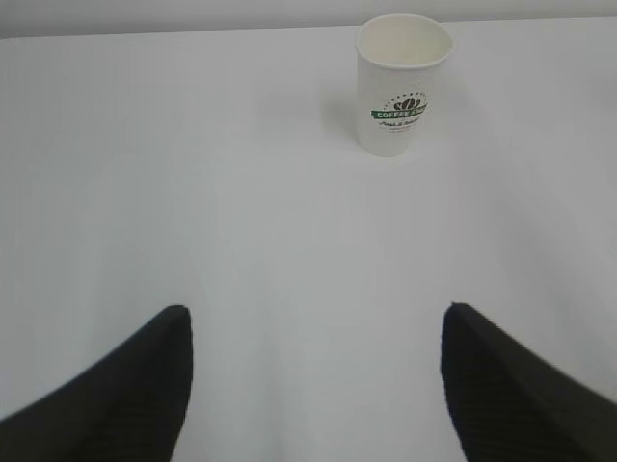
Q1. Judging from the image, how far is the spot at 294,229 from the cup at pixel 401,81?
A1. Taking depth into account, the spot at 294,229 and the cup at pixel 401,81 are 16.2 cm apart.

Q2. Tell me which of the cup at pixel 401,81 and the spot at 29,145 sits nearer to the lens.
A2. For the cup at pixel 401,81 versus the spot at 29,145, closer to the camera is the cup at pixel 401,81.

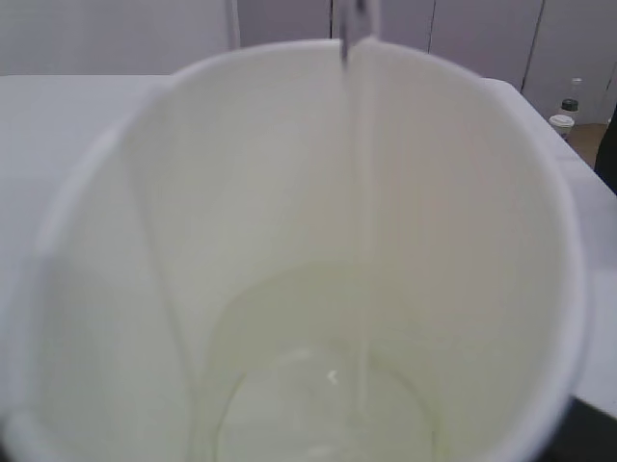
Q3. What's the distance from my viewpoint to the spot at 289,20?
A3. The distance from the camera to the spot at 289,20 is 171.8 cm.

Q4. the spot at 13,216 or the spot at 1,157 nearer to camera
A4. Between the spot at 13,216 and the spot at 1,157, the one that comes first in depth is the spot at 13,216.

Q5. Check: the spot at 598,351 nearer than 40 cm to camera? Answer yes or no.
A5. yes

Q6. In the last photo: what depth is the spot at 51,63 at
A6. The camera depth at the spot at 51,63 is 65.5 cm.

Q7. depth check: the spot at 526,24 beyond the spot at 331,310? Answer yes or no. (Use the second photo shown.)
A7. yes

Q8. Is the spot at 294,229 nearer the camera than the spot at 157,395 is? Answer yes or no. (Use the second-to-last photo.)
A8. no

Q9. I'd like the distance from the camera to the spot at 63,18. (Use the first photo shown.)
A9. The spot at 63,18 sits 61.5 cm from the camera.

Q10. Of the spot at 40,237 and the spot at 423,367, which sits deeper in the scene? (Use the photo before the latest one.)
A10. Of the pair the spot at 40,237 and the spot at 423,367, the one farther out is the spot at 40,237.

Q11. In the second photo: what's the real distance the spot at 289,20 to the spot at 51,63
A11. Taking depth into account, the spot at 289,20 and the spot at 51,63 are 120.6 cm apart.

